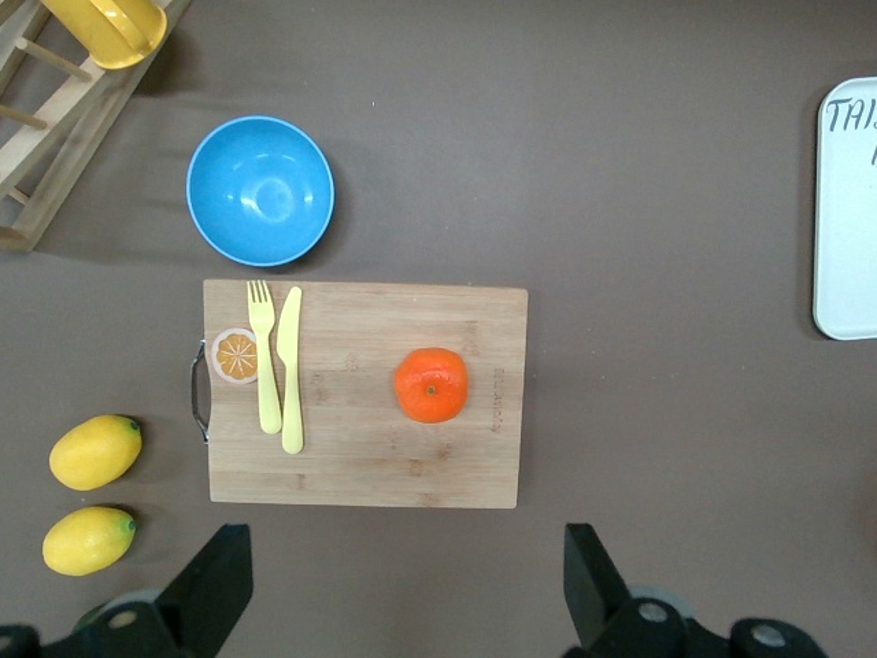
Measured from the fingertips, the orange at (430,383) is 33.1 centimeters away.
